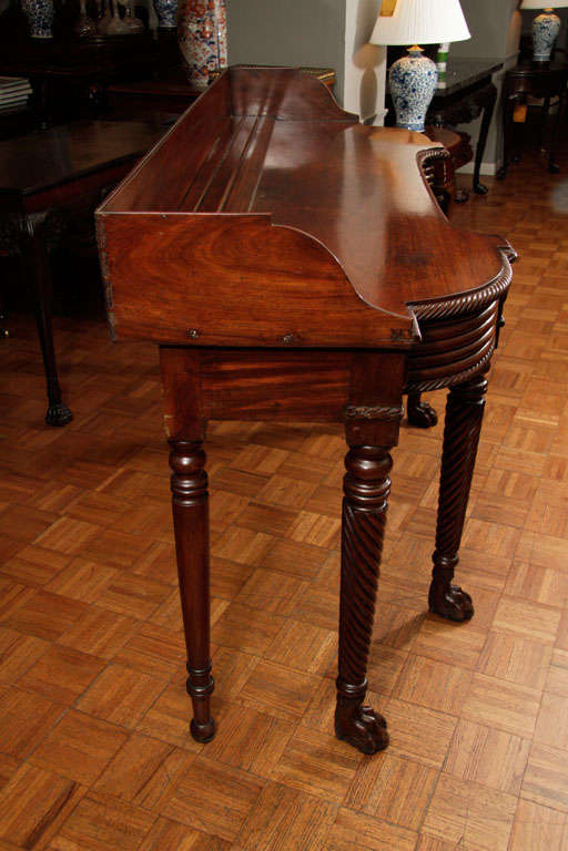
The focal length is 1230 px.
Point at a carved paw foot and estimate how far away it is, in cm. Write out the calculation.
Location: (361, 728)
Opposite edges: (336, 710), (386, 745)
Apparent size = √((386 - 336)² + (745 - 710)²) = 61 px
Actual size ≈ 13.2 cm
Depth = focal length · actual size / apparent size = 1230 · 13.2 / 61 = 266.2 cm
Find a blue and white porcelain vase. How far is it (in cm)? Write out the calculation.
Location: (413, 88)
Opposite edges: (409, 129), (416, 45)
Apparent size = √((416 - 409)² + (129 - 45)²) = 84 px
Actual size ≈ 33.2 cm
Depth = focal length · actual size / apparent size = 1230 · 33.2 / 84 = 486.1 cm
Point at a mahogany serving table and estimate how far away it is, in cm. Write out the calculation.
Location: (302, 323)
Opposite edges: (257, 73), (374, 749)
Apparent size = √((374 - 257)² + (749 - 73)²) = 686 px
Actual size ≈ 132.3 cm
Depth = focal length · actual size / apparent size = 1230 · 132.3 / 686 = 237.2 cm
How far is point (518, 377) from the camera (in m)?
4.38
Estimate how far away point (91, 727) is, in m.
2.74
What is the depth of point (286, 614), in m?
3.07
